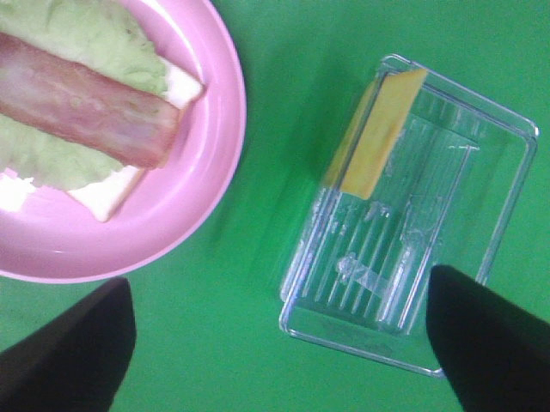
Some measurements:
Relative to the camera, point <122, 252> sits at a depth of 280 millimeters.
The vector from point <191, 295> to point <416, 240> has a length of 185 millimeters.
Measured from the camera, point <191, 295> is 314 millimeters away.
The distance from point <504, 27> to point <125, 57> is 301 millimeters.
Checking point <125, 57> against point <504, 27>, the farther from the camera turns out to be point <504, 27>.
The distance from point <122, 252> to point <37, 128> is 91 millimeters.
The scene depth at point <37, 128> is 255 millimeters.
